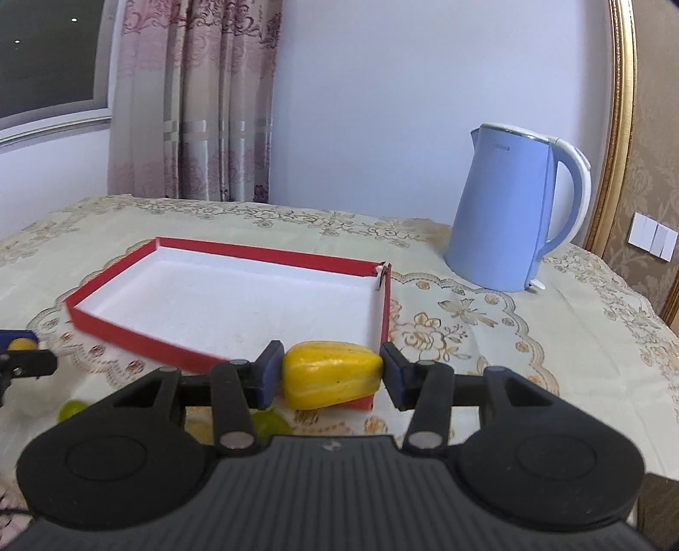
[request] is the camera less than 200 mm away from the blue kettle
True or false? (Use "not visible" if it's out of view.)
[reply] false
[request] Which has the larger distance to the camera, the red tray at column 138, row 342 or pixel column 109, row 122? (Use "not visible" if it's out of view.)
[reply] pixel column 109, row 122
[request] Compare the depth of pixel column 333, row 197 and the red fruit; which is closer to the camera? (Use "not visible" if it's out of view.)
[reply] not visible
